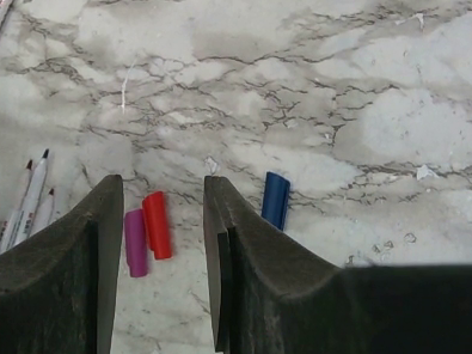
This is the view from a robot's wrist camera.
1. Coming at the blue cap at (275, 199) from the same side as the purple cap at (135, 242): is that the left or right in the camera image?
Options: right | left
left
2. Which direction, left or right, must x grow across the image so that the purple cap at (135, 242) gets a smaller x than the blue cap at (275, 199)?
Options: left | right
right
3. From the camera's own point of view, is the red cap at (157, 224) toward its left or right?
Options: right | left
left
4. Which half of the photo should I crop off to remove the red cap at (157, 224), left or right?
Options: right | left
left
